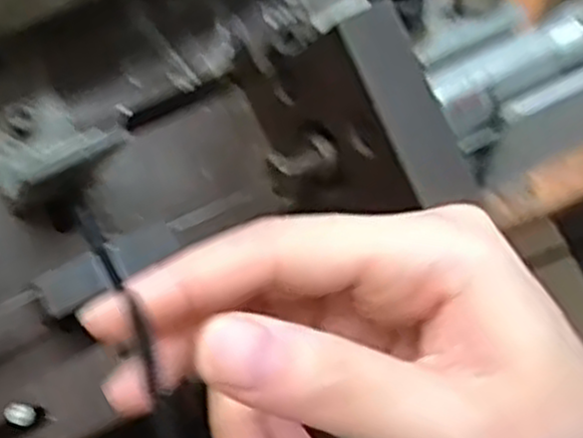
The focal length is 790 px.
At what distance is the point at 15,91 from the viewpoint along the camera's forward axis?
28.0cm

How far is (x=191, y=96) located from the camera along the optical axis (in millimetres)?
317

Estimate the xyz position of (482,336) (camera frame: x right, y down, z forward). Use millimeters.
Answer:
(38, 26, 188)

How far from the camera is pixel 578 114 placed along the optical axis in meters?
0.323

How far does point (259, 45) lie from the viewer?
0.307 m

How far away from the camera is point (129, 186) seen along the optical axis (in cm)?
29.7

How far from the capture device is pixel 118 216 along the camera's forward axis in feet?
0.960

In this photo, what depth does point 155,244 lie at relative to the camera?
267mm

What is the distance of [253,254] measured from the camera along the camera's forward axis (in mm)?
186

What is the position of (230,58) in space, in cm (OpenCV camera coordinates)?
(-2.6, -6.1, 32.2)

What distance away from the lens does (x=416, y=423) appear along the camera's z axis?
16.7 cm
